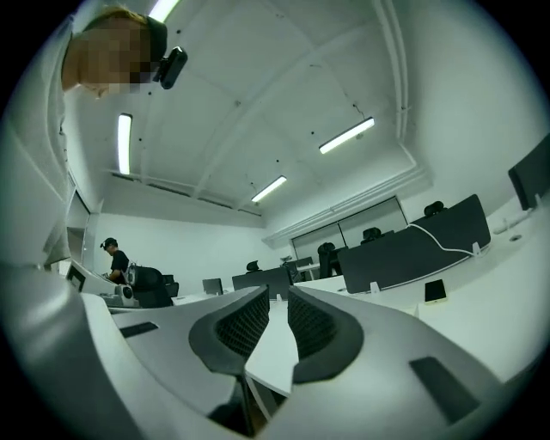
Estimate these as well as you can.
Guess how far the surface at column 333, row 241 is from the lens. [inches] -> 142.5 inches
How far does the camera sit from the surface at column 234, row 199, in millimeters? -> 4168 millimeters
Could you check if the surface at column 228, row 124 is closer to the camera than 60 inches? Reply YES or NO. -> NO
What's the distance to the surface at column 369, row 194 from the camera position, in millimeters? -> 2644 millimeters
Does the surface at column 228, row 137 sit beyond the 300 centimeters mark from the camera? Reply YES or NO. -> NO
